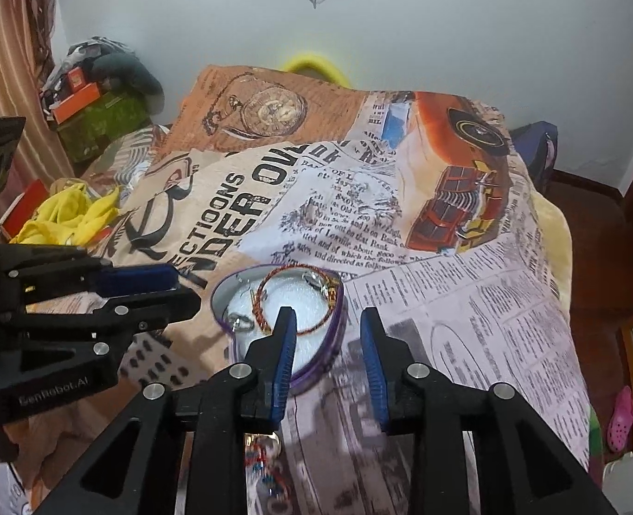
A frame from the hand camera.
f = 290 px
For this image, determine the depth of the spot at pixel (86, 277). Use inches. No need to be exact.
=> Depth: 5 in.
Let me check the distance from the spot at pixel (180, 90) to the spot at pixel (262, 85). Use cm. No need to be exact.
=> Best guess: 117 cm.
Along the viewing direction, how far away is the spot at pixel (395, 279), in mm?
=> I'd say 243 mm.
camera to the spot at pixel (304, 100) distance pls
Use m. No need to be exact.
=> Approximately 0.51 m.
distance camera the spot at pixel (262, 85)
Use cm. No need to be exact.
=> It's 53 cm away.
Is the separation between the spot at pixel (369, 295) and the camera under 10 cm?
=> No.
